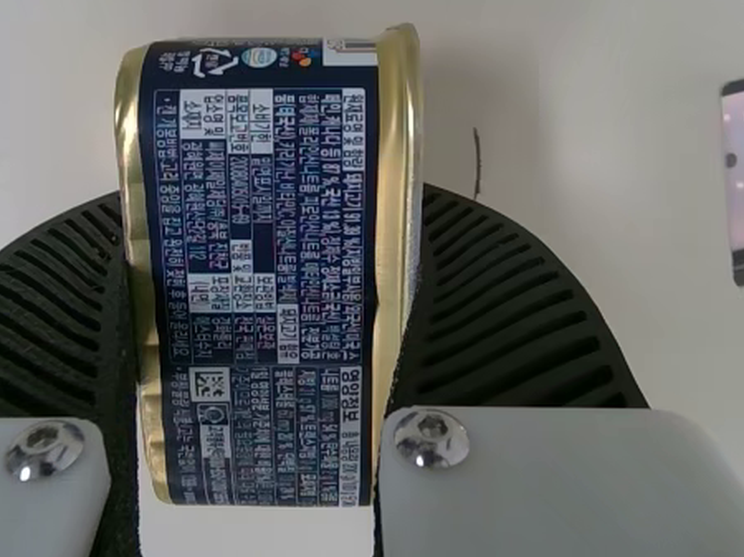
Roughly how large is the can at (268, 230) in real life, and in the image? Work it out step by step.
Actual size ~ 7.9 cm
Opposite edges: (268, 38), (268, 504)
Apparent size = 504 - 38 = 466 px
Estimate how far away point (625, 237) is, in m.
0.185
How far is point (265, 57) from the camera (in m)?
0.097
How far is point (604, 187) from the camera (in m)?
0.181
